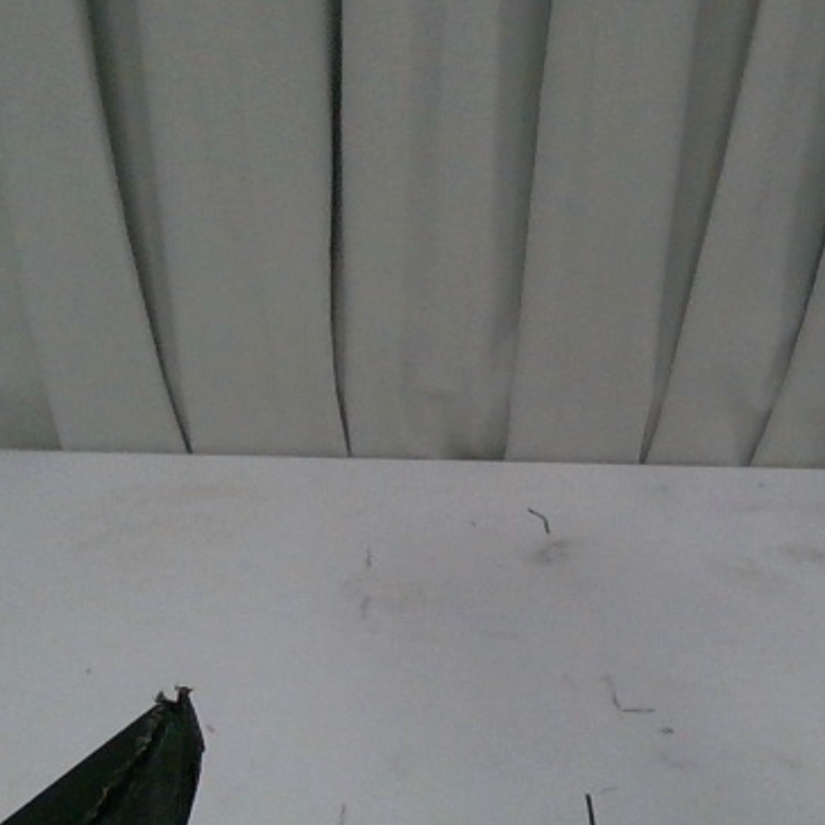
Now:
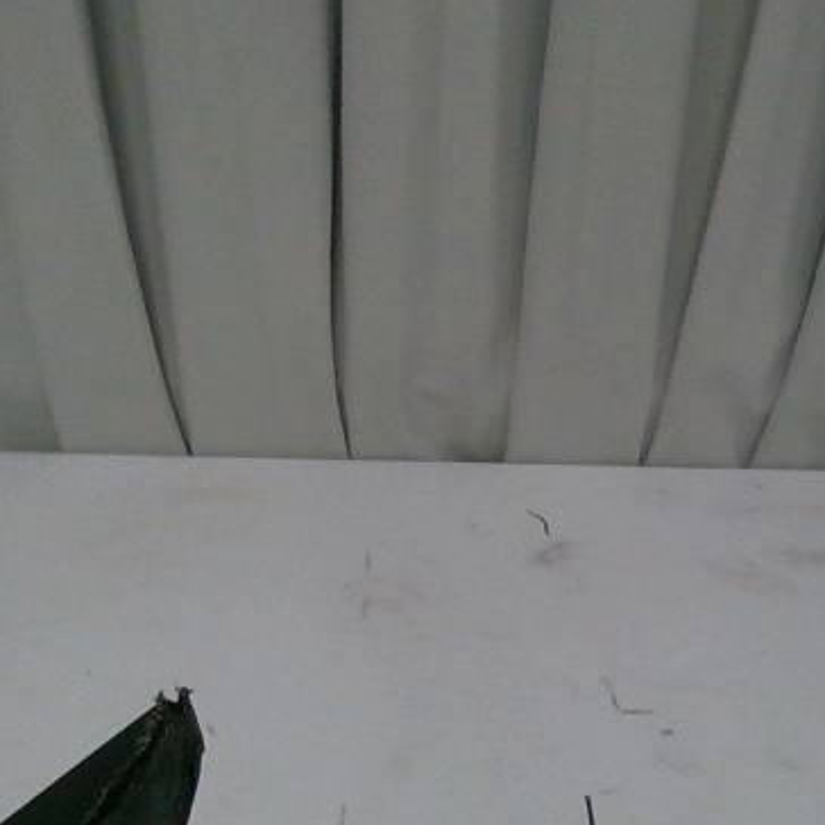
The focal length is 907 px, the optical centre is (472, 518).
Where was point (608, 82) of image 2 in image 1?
[609, 80]
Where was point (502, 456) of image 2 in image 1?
[502, 454]
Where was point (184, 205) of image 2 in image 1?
[184, 202]
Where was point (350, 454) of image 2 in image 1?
[350, 452]
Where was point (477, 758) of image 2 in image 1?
[477, 756]
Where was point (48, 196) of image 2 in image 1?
[48, 193]
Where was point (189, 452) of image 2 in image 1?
[188, 450]
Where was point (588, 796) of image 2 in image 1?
[588, 794]
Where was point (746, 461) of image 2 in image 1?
[747, 459]
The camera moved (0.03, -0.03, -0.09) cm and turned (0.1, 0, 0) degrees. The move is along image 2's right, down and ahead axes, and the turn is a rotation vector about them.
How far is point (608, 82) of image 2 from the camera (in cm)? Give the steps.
Same point in image 1: (609, 80)
Lens distortion: small
Corrected for the turn = (609, 80) rotated by (-0.1, 0, 0) degrees = (609, 82)
Disparity in x = 609 - 608 = 1 px, too small to triangulate
Depth by eye ≈ 53.1 cm
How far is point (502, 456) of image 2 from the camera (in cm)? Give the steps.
Same point in image 1: (502, 454)
Lens distortion: small
Corrected for the turn = (502, 454) rotated by (-0.1, 0, 0) degrees = (502, 456)
Disparity in x = 502 - 502 = 0 px, too small to triangulate
Depth by eye ≈ 69.9 cm
